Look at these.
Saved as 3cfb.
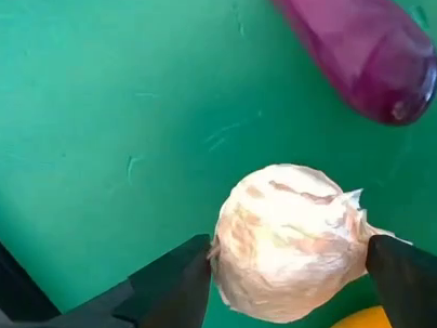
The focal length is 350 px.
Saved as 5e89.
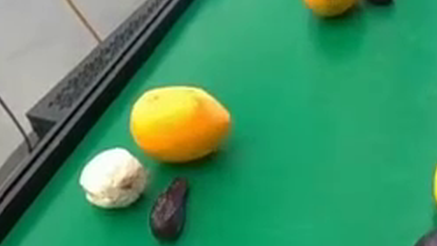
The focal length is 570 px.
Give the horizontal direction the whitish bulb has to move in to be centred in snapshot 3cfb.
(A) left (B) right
A
